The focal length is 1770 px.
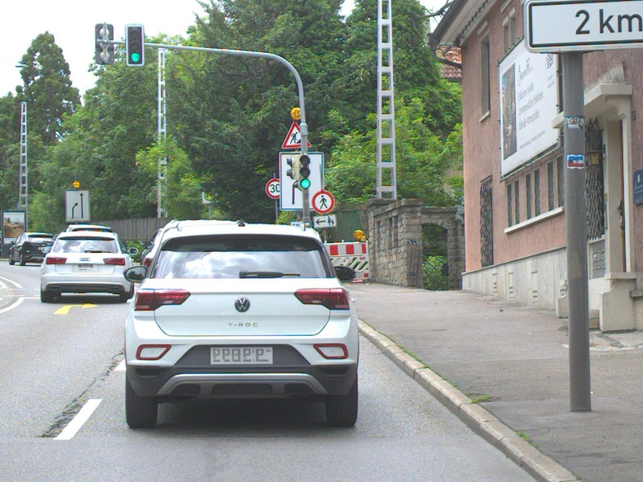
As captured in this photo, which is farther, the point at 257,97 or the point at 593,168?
the point at 257,97

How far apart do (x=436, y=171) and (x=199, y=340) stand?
1485 inches

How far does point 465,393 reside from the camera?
15244 millimetres

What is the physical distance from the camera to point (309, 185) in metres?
49.3

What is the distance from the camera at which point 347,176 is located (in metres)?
49.9

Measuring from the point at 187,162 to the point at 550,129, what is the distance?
133 ft

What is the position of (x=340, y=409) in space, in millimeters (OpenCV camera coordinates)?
(140, 1231, 13051)

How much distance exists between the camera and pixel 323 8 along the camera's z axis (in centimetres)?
5547

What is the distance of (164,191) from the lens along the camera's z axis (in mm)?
78453

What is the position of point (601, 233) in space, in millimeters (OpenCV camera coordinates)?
(3947, -103, 25040)

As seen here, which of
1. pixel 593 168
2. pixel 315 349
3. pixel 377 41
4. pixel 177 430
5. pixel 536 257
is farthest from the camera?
pixel 377 41

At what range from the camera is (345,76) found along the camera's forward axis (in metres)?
55.1

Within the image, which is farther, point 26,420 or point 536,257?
point 536,257

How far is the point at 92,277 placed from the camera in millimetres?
35040

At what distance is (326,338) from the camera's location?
12465 mm

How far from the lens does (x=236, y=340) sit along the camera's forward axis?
12.4 m

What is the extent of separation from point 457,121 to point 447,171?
254 inches

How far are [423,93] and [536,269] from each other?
80.7 feet

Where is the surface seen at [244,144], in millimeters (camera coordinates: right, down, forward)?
(-2353, -2946, 54173)

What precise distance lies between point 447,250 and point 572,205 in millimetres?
21294

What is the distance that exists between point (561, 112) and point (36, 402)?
14274 mm

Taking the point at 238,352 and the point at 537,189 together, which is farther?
the point at 537,189

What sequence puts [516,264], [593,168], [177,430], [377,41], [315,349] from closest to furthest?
[315,349] < [177,430] < [593,168] < [516,264] < [377,41]
